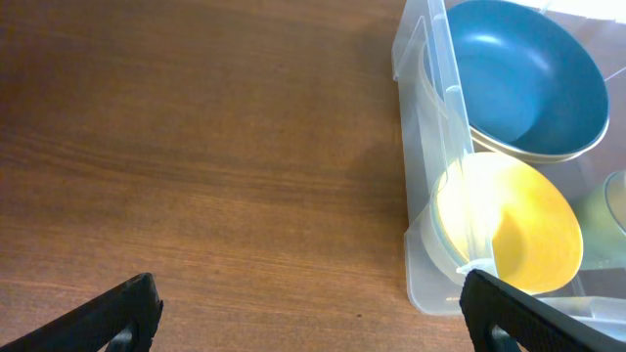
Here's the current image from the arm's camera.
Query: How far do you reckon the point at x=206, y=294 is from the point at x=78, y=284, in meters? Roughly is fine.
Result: 0.10 meters
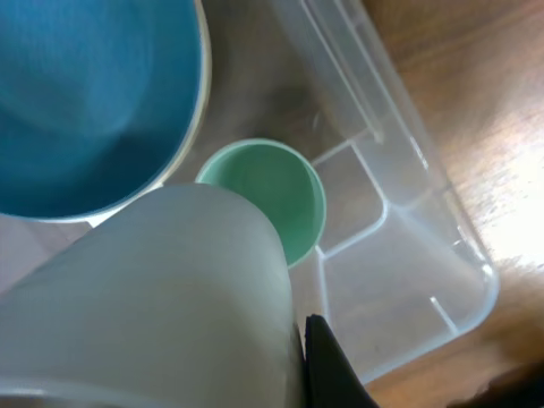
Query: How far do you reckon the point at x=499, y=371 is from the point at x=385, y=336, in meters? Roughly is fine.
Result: 0.12 meters
